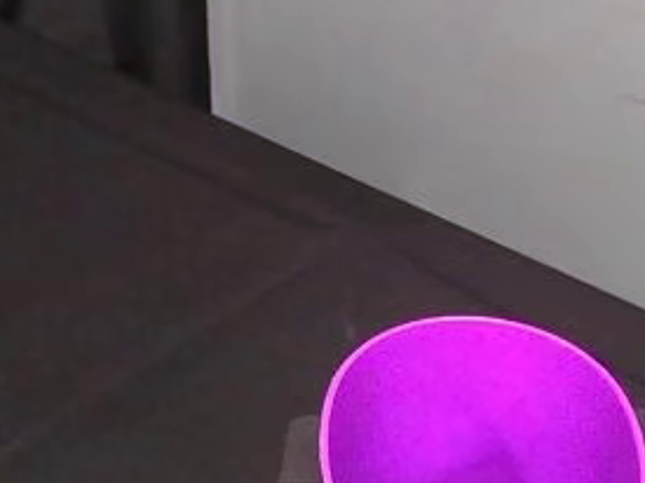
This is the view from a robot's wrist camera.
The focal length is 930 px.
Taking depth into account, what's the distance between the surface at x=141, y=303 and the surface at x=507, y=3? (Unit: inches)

17.0 inches.

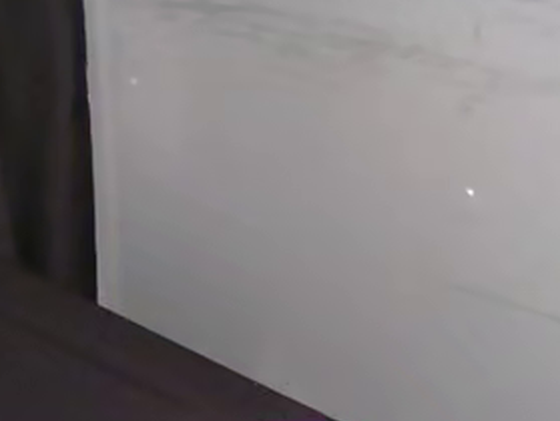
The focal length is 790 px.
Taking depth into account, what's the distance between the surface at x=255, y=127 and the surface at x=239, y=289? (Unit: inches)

7.2 inches.

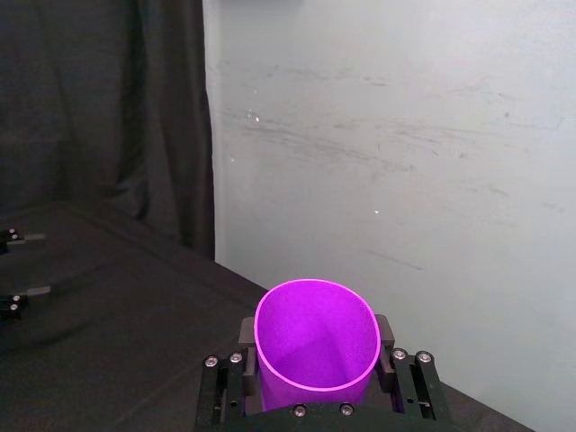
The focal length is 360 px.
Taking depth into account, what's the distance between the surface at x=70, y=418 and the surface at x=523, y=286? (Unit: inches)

24.7 inches.

